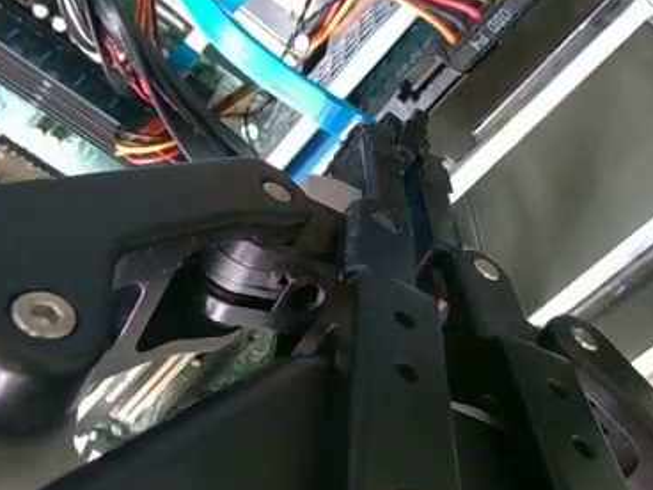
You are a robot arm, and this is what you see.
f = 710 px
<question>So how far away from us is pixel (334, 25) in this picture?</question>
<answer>Approx. 24.1 cm</answer>
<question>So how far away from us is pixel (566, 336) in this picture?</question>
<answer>Approx. 11.6 cm</answer>
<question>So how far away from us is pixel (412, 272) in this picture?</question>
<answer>Approx. 11.1 cm</answer>
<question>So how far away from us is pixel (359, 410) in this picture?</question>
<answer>Approx. 7.3 cm</answer>
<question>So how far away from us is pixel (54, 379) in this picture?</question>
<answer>Approx. 6.6 cm</answer>
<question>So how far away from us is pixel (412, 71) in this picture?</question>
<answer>Approx. 17.2 cm</answer>
